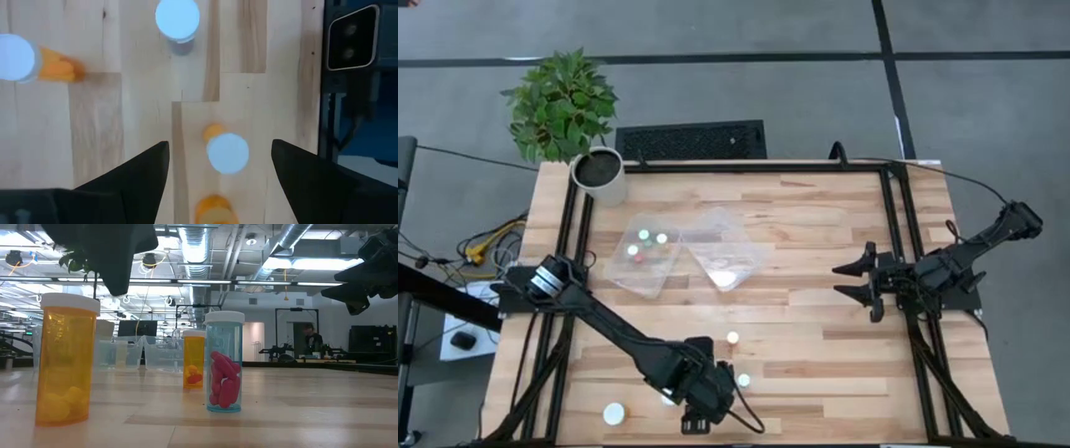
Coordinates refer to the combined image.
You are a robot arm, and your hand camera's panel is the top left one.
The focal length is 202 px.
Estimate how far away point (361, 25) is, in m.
0.15
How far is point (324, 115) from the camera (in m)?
0.19
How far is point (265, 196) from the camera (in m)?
0.20
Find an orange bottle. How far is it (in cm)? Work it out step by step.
Location: (227, 152)
Endpoints: (207, 152), (246, 142)
Size in pixels = sqrt((246 - 207)^2 + (152 - 142)^2) = 40 px
Physical size ≈ 2.5 cm
Distance = focal length * physical size / size in pixels = 202 * 2.5 / 40 = 12.6 cm
